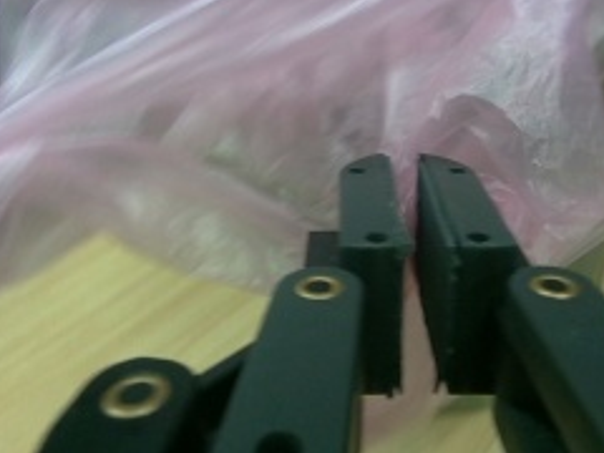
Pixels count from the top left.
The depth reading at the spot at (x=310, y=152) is 15 centimeters.
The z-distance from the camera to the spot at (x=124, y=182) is 15 centimeters.
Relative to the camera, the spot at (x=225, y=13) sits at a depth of 15 centimeters.
